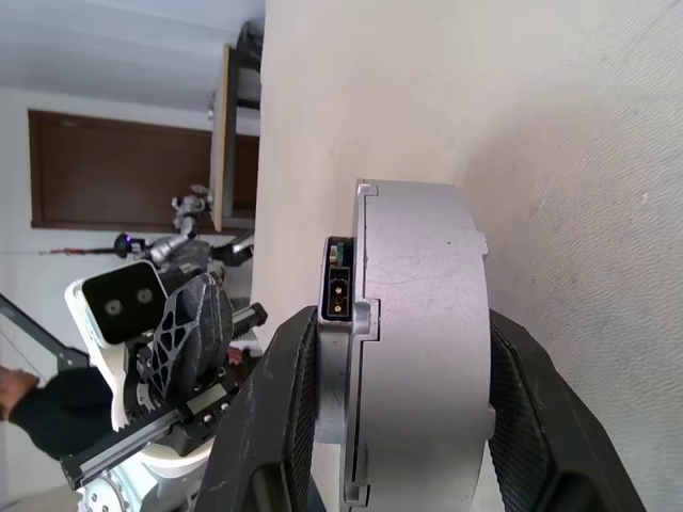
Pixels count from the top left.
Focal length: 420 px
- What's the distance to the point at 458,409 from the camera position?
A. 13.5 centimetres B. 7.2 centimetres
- B
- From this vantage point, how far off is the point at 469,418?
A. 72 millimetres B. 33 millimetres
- A
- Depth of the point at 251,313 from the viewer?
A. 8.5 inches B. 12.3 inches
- A
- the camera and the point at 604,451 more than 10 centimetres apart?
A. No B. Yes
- A
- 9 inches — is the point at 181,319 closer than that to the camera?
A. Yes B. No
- A
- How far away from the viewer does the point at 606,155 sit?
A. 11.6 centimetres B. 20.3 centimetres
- A
